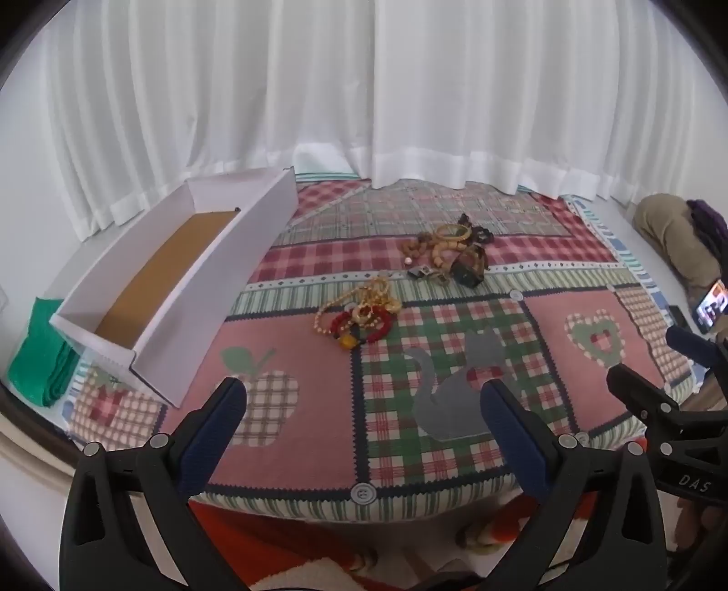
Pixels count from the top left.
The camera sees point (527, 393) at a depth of 27 centimetres.
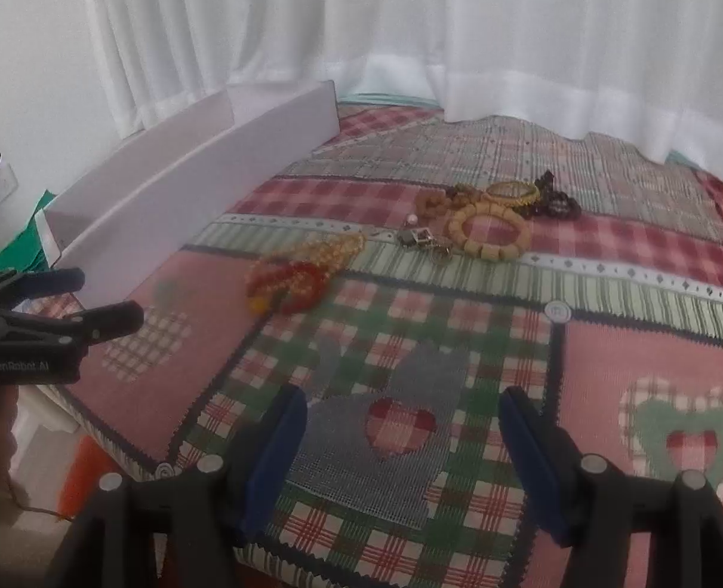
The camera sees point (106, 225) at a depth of 33 centimetres.
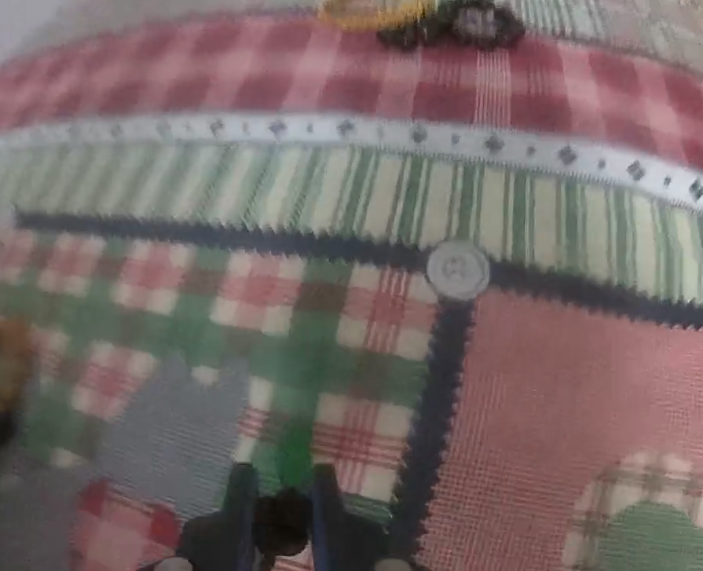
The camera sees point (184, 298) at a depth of 18 centimetres.
